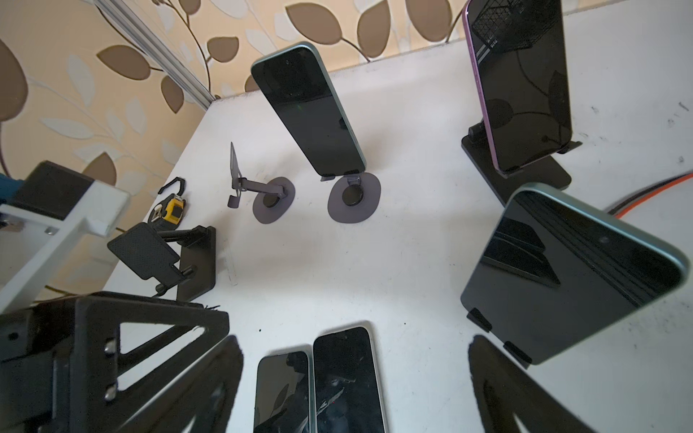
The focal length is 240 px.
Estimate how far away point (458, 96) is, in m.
0.377
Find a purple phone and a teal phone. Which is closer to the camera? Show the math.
Purple phone: pixel (513, 30), depth ≈ 19.6 cm
Teal phone: pixel (290, 74), depth ≈ 22.0 cm
Comparison: 19.6 < 22.0
Answer: purple phone
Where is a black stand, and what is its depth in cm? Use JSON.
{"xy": [545, 172], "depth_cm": 27.1}
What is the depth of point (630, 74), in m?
0.294
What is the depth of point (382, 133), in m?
0.400
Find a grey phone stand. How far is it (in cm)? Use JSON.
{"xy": [275, 196], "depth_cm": 41.4}
